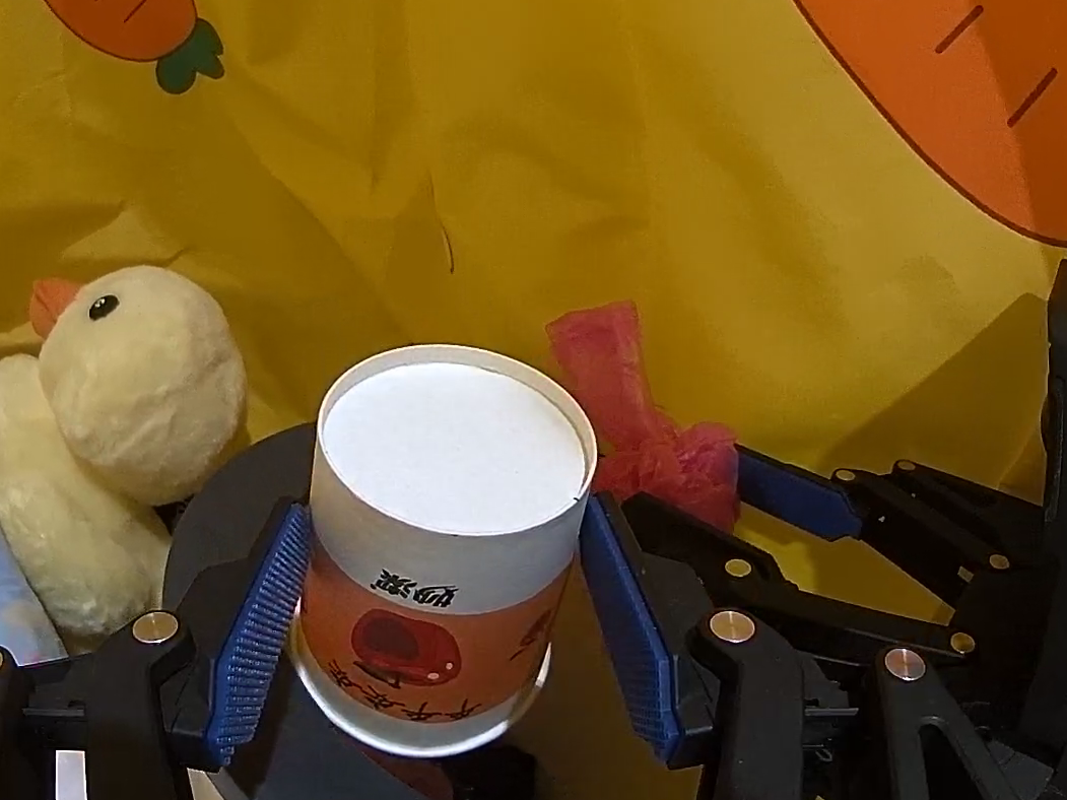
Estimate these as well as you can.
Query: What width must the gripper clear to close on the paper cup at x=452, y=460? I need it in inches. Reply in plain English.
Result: The paper cup at x=452, y=460 is roughly 1.9in across.
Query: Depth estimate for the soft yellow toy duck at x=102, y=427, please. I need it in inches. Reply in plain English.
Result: Looking through the camera, the soft yellow toy duck at x=102, y=427 is about 11.1in away.
